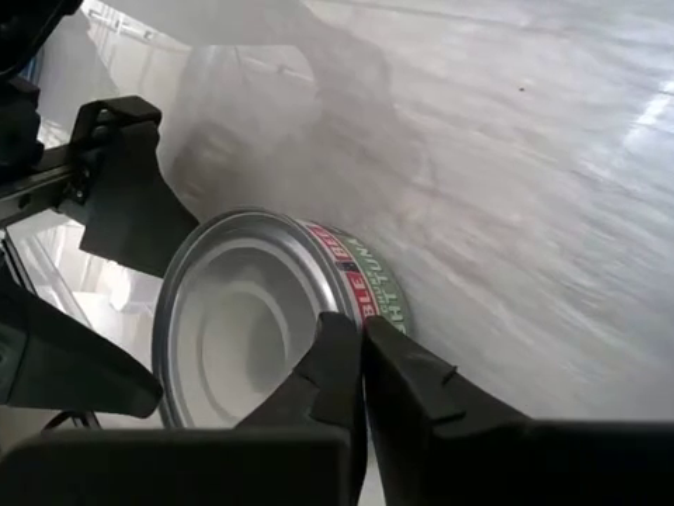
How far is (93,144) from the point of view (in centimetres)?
18.2

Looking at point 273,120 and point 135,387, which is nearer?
point 135,387

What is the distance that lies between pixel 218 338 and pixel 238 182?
0.080m

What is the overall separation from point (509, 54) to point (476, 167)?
0.105 feet

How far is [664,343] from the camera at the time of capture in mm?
100

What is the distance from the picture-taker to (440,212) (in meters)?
0.136

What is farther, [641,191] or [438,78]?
[438,78]

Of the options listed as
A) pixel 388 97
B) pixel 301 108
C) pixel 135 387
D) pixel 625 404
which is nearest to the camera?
pixel 625 404

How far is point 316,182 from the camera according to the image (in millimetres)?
166

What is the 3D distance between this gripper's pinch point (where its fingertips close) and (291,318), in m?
0.022

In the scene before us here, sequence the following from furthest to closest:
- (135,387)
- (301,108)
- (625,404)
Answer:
(301,108), (135,387), (625,404)

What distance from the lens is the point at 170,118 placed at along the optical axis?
0.229 metres

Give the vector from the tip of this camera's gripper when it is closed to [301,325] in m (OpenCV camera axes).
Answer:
(-0.015, 0.000, 0.010)

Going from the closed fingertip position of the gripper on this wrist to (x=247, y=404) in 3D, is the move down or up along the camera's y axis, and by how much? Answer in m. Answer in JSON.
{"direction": "down", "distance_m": 0.025}

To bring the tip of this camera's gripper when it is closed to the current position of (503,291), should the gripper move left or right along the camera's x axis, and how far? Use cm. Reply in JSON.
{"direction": "right", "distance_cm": 3.9}

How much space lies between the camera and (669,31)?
104 millimetres

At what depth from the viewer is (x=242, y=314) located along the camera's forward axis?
5.19 inches

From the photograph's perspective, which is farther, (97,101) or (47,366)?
(97,101)

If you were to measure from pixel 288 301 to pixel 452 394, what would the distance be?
63mm

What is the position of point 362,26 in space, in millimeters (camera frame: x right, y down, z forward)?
(9, -80, 159)

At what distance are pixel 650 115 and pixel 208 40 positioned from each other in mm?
189

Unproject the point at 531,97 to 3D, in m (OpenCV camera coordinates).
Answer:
(0.051, -0.041, 0.121)

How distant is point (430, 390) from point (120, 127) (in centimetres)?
17.4

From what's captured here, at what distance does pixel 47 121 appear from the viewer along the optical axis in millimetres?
319

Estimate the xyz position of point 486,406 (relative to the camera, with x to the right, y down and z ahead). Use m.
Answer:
(0.021, 0.021, 0.063)

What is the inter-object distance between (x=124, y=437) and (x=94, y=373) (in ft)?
0.343

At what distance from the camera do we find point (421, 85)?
0.142 meters
